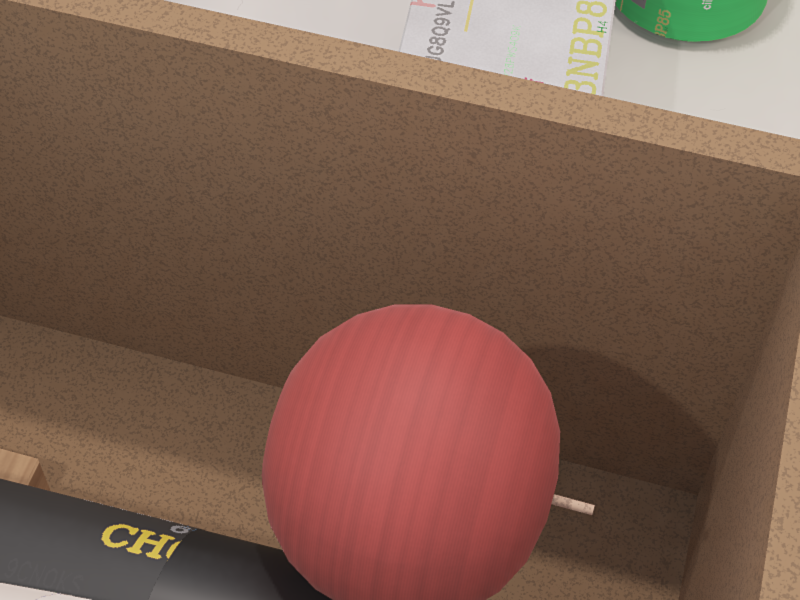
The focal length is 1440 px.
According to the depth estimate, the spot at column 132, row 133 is 42.6 centimeters from the camera.
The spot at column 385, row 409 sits 32.2 centimeters from the camera.
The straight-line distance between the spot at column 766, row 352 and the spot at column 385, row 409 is 12.6 centimeters.
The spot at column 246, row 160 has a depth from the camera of 42.1 centimeters.
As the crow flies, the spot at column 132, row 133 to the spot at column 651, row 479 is 21.3 centimeters.
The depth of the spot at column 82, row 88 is 41.6 centimeters.
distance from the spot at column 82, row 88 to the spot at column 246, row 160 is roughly 5.1 centimeters
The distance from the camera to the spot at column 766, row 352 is 39.4 centimeters.
